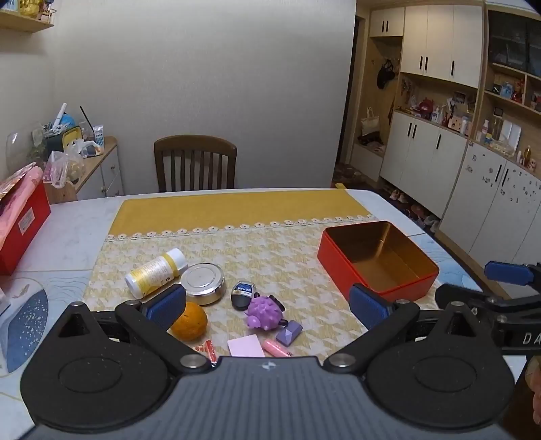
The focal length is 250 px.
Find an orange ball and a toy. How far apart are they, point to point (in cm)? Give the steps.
Orange ball: at (190, 326), depth: about 29.9 cm
Toy: at (263, 312), depth: about 32.9 cm
Offset across the image: about 9.5 cm
Depth offset = 32.9 - 29.9 = 3.0 cm
Distance = sqrt(offset across the image^2 + depth offset^2) = sqrt(9.5^2 + 3.0^2) = 10.0 cm
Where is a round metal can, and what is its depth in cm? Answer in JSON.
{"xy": [203, 280], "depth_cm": 38.4}
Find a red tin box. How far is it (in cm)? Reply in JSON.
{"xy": [372, 254], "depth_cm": 52.3}
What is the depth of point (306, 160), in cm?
149.3
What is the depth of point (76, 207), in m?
0.580
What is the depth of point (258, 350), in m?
0.307
